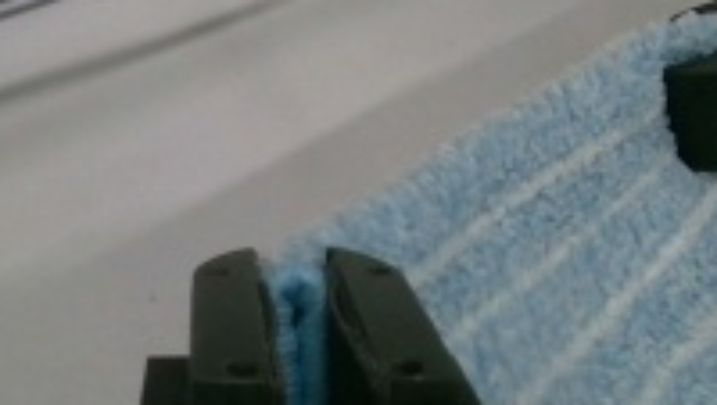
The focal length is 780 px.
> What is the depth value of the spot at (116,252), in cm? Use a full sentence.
The range from the camera to the spot at (116,252) is 14.0 centimetres.
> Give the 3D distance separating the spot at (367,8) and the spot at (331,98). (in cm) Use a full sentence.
Measured in 3D, the distance from the spot at (367,8) to the spot at (331,98) is 3.5 centimetres.
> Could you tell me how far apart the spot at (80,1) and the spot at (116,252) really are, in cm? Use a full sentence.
The distance separating the spot at (80,1) and the spot at (116,252) is roughly 6.4 centimetres.
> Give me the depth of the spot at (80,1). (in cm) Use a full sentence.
From where the picture was taken, the spot at (80,1) is about 17.0 centimetres away.
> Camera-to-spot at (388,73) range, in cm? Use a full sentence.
The range from the camera to the spot at (388,73) is 19.5 centimetres.
